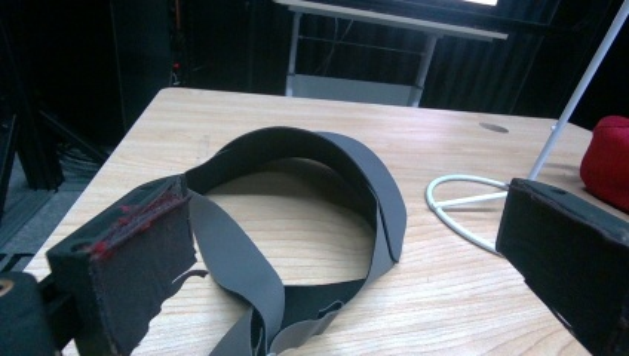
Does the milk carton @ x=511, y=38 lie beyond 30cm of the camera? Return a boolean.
This photo doesn't show any milk carton.
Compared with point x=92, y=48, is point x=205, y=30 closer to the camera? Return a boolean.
False
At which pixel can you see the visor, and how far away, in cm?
x=371, y=193, 20cm
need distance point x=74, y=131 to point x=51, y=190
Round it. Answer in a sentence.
It's about 24cm.
